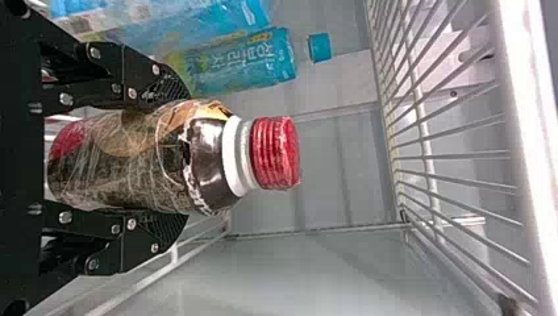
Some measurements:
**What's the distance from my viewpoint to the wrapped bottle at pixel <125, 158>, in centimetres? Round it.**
14 cm.

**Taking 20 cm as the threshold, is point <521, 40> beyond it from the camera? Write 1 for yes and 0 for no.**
0

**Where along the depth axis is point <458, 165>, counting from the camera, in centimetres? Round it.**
43 cm.

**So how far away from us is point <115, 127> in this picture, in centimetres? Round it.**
14 cm.

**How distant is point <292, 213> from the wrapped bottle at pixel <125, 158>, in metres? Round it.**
0.37 m.

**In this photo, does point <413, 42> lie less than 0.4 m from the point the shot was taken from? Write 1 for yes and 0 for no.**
1

